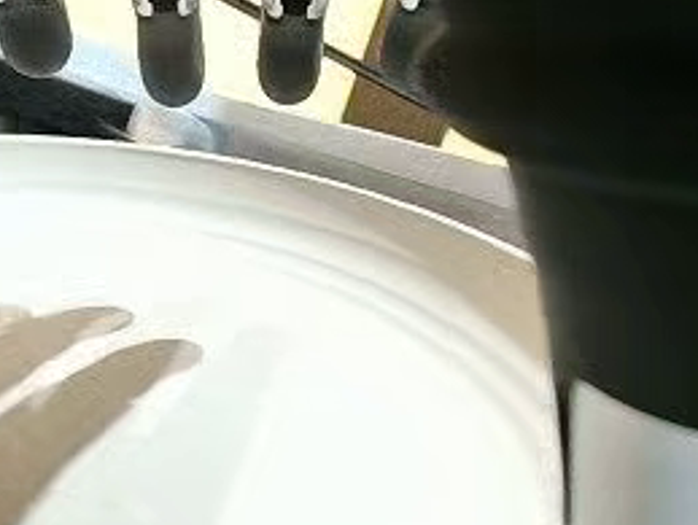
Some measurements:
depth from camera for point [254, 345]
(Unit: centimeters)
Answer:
It's roughly 20.4 centimeters from the lens.
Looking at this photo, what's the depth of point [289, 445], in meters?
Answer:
About 0.183 meters from the camera.
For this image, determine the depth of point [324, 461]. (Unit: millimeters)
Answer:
Somewhere near 183 millimeters.
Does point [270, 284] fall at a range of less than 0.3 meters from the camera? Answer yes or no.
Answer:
yes
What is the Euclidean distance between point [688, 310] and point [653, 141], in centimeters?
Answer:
Approximately 1.4 centimeters.
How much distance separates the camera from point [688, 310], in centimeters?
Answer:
Somewhere near 6.6 centimeters.
